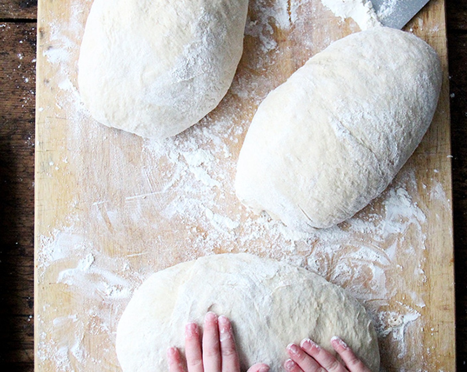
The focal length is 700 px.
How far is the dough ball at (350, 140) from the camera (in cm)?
58.0
